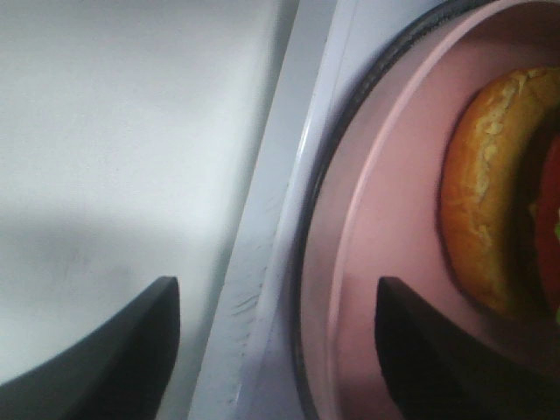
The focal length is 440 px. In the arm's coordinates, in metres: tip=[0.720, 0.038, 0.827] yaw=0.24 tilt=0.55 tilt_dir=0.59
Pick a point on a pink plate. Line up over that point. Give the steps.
Pink plate: at (374, 223)
Where the gripper would land: (187, 239)
Error right in the picture ≈ 0.059 m
Error up in the picture ≈ 0.010 m
Picture right, in the arm's axes = (cos(yaw), sin(yaw)) = (cos(0.24), sin(0.24)) = (0.971, 0.238)
Picture up, in the arm's axes = (-sin(yaw), cos(yaw)) = (-0.238, 0.971)
Move = error right × picture right + error up × picture up = 0.059 × (0.971, 0.238) + 0.010 × (-0.238, 0.971) = (0.055, 0.024) m
Target = tip + move = (0.720, 0.038) + (0.055, 0.024) = (0.775, 0.062) m
Length of the move = √(0.055² + 0.024²) = 0.060 m
Lined up before the move (within 0.02 m)? 0.060 ≥ 0.02, so no
